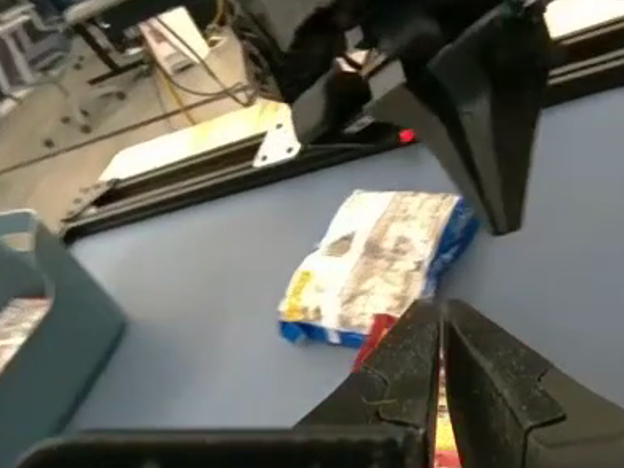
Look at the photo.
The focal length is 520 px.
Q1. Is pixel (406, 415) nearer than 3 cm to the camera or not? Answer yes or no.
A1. no

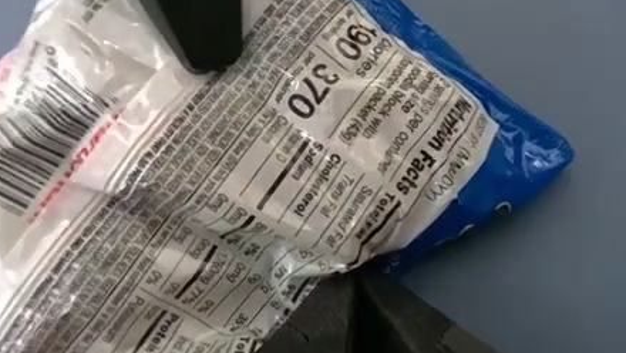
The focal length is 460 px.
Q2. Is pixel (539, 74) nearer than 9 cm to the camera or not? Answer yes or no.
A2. no

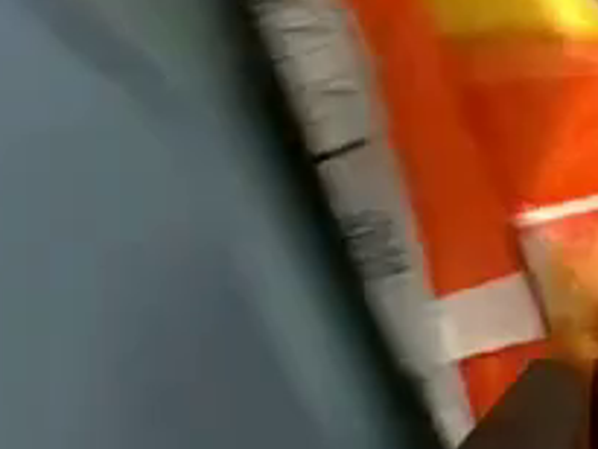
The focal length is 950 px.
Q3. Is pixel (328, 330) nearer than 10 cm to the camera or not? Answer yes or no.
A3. no

